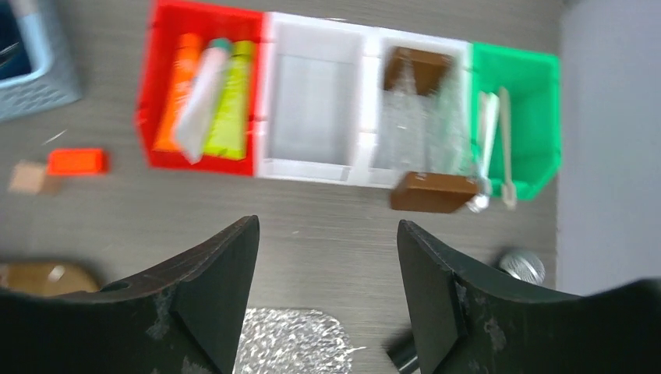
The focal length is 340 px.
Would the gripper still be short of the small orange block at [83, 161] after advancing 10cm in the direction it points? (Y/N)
Y
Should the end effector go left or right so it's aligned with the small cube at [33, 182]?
Left
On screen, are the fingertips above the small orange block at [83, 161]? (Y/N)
N
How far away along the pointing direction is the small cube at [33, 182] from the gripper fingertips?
153mm
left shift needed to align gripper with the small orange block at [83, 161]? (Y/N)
Y
